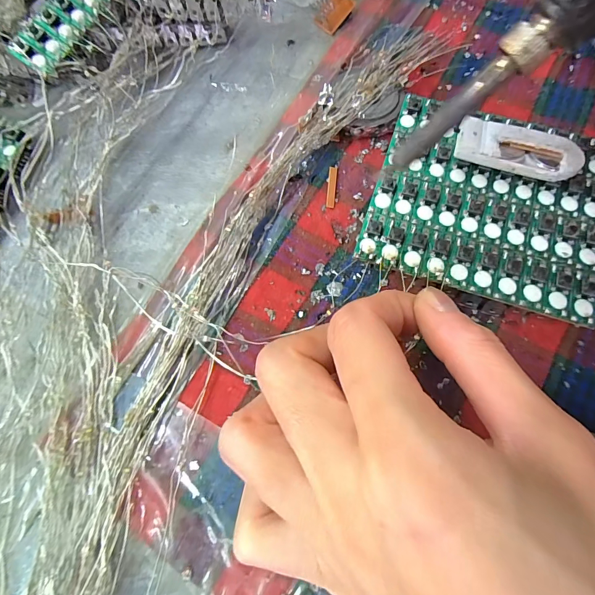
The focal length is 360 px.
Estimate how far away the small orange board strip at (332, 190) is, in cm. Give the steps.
Edges: (333, 166), (330, 209)
True span: about 2.1 cm
Span in the image = sqrt((333 - 330)^2 + (209 - 166)^2) = 43 px
Distance = focal length * true span / span in the image = 360 * 2.1 / 43 = 17.6 cm
